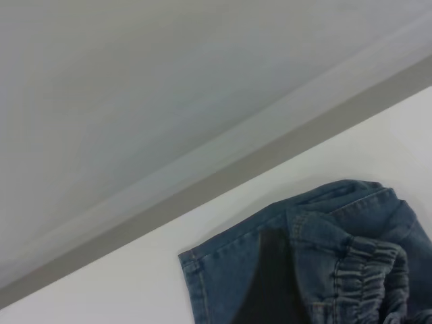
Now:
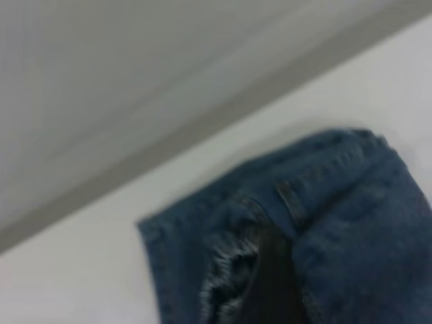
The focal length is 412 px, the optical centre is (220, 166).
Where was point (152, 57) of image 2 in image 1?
[203, 116]
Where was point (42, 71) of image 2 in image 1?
[123, 125]
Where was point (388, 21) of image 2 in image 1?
[397, 91]
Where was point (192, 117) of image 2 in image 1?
[228, 165]
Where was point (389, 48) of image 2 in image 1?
[398, 114]
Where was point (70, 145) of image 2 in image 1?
[128, 185]
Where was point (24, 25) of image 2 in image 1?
[120, 93]
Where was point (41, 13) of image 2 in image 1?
[133, 84]
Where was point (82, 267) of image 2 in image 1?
[129, 292]
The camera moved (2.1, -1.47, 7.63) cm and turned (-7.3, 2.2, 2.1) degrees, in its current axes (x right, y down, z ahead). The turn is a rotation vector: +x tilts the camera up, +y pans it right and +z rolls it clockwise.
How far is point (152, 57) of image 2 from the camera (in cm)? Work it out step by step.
Match in image 1: (203, 116)
Lens distortion: small
With the camera's turn undone = (203, 116) rotated by (7.3, -2.2, -2.1) degrees = (184, 62)
Disparity in x = 184 − 152 = 32 px
Pixels from centre = 184 − 220 = -36 px
Depth = (focal length × move right − pixels from centre × move ahead) ÷ disparity = (412 × 2.1 − (-36) × 7.63) ÷ 32 = (865.2 − (-274.68)) ÷ 32 = 1139.88 ÷ 32 = 35.6 cm
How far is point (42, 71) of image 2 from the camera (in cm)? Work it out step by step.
Match in image 1: (123, 125)
Lens distortion: small
With the camera's turn undone = (123, 125) rotated by (7.3, -2.2, -2.1) degrees = (101, 74)
Disparity in x = 101 − 42 = 59 px
Pixels from centre = 101 − 220 = -119 px
Depth = (focal length × move right − pixels from centre × move ahead) ÷ disparity = (412 × 2.1 − (-119) × 7.63) ÷ 59 = (865.2 − (-907.97)) ÷ 59 = 1773.17 ÷ 59 = 30.1 cm
